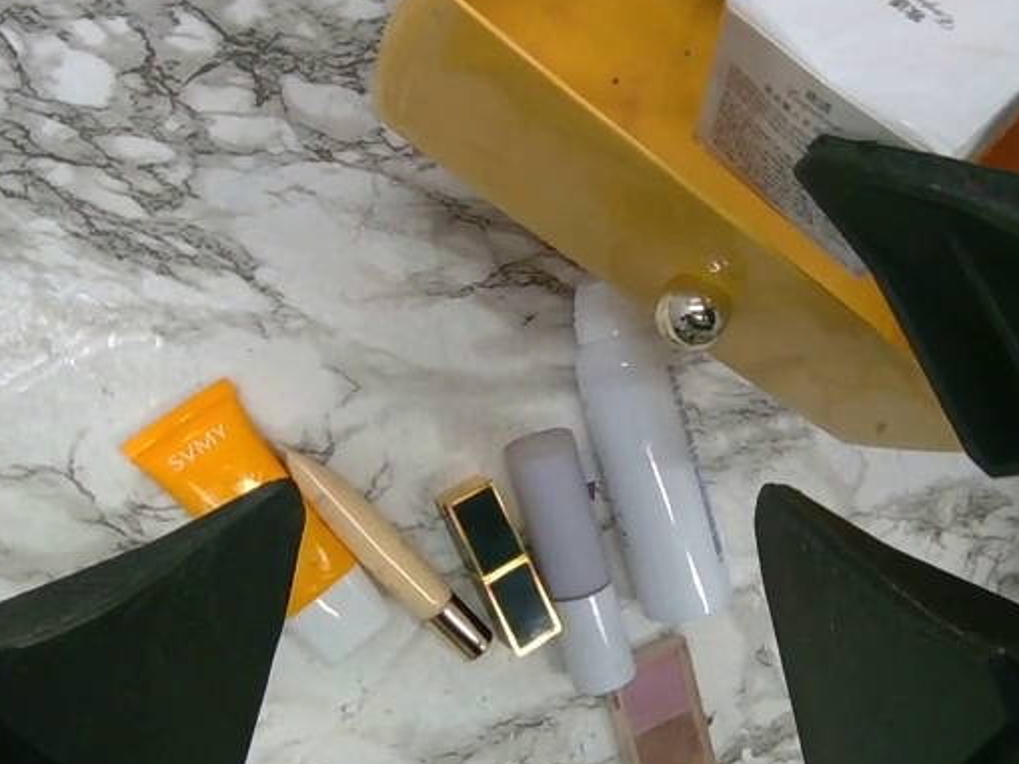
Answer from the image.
If this camera image were flipped horizontally once, which side of the gold-black lipstick would the orange tube be on: right or left? Answer in JSON.
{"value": "right"}

Going left to right through the image, is the pink palette the first of the pink palette and the gold-black lipstick you would count? Answer in JSON.
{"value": "no"}

If the arm slides the orange tube to the right in the image, does that move it toward or away from the pink palette? Answer in JSON.
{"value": "toward"}

Ranking the objects by how close they appear to the image's bottom edge, closest first, does the pink palette rank above the gold-black lipstick? Answer in JSON.
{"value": "yes"}

